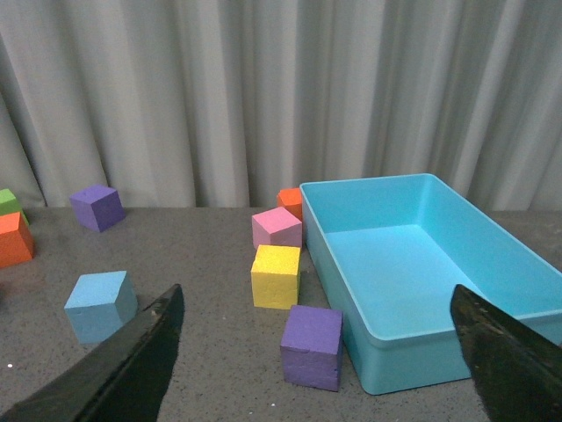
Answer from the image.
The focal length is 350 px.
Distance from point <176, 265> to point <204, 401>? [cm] 24.1
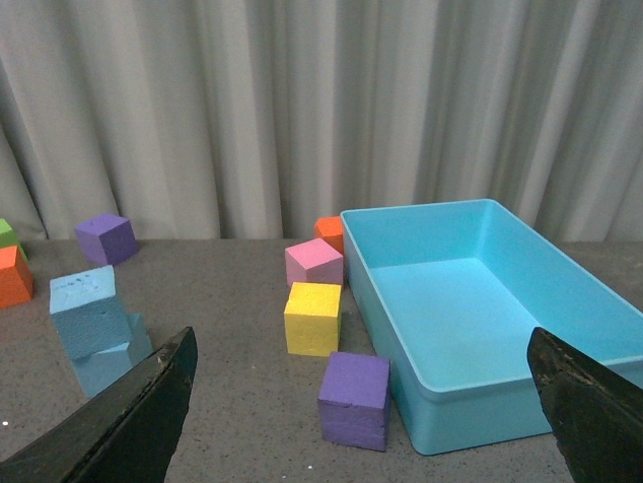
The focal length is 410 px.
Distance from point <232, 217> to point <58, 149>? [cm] 28.8
